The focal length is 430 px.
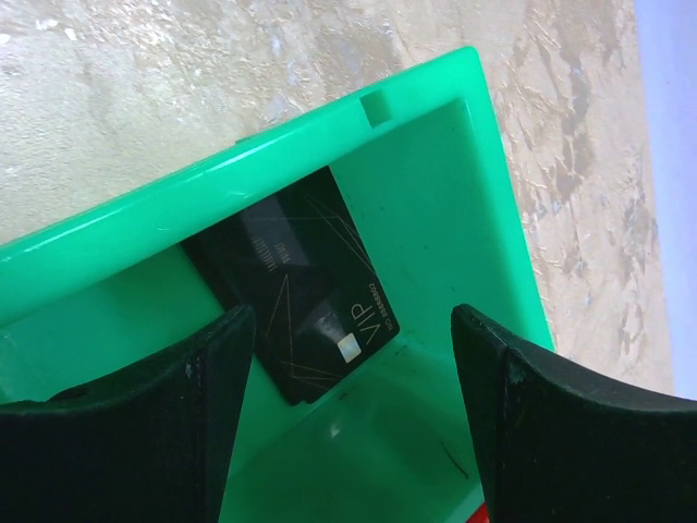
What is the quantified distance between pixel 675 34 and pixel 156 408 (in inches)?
16.05

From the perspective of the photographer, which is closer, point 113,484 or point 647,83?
point 113,484

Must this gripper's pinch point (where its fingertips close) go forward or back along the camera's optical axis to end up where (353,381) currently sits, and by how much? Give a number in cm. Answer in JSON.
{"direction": "forward", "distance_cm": 3.6}

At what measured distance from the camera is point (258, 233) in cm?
15.4

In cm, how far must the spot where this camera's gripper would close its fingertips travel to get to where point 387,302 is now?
4.2

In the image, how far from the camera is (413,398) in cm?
16.6

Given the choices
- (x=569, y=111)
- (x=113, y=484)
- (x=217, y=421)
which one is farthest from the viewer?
(x=569, y=111)

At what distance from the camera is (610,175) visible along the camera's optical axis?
0.290 meters

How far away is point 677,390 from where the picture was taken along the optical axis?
0.391 metres

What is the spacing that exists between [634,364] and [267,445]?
309 millimetres

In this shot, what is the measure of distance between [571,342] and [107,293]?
27.3 cm

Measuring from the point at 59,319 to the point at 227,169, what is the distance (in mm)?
91

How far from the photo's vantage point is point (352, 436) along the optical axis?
0.526 feet

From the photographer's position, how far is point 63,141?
0.414 feet

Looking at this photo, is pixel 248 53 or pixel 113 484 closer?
pixel 113 484

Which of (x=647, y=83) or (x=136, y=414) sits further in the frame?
(x=647, y=83)

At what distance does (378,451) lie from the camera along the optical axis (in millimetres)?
149

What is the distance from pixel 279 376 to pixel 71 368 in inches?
2.72

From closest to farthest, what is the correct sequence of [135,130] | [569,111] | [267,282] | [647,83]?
[135,130], [267,282], [569,111], [647,83]

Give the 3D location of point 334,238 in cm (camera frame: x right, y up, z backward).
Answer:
(-0.8, 1.2, -17.1)

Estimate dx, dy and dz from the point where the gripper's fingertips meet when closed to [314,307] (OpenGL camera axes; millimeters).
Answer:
(-15, 0, -20)

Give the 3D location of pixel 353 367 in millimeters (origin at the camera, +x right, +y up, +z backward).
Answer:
(-1, -43, -184)

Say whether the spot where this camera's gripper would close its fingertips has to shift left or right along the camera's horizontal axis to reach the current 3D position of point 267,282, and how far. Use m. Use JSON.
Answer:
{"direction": "left", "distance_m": 0.031}

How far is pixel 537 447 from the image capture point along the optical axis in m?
0.080

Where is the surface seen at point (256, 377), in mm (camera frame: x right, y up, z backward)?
(-38, -42, -164)

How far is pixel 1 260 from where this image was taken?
0.061 m

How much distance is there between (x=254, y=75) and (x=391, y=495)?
149 mm
